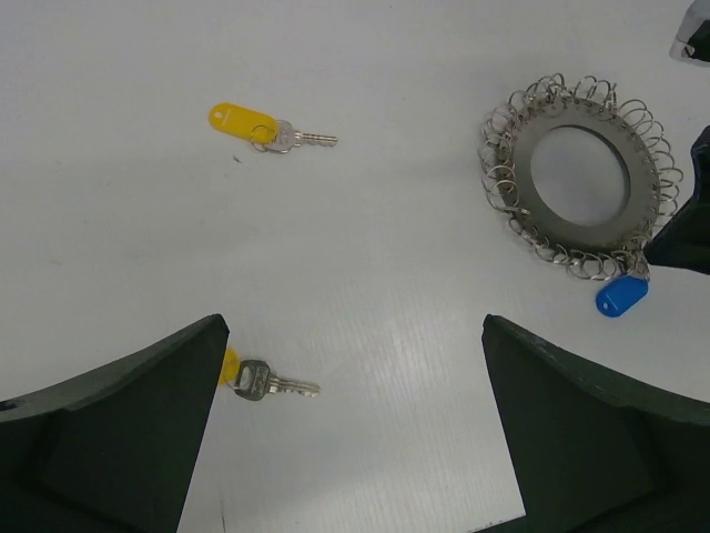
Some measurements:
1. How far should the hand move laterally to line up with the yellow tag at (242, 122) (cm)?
For the yellow tag at (242, 122): 8 centimeters left.
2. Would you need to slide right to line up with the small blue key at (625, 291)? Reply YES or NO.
YES.
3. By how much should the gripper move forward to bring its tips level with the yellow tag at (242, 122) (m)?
Still 0.19 meters.
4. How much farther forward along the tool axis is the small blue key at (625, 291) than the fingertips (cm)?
Around 11 centimeters forward.
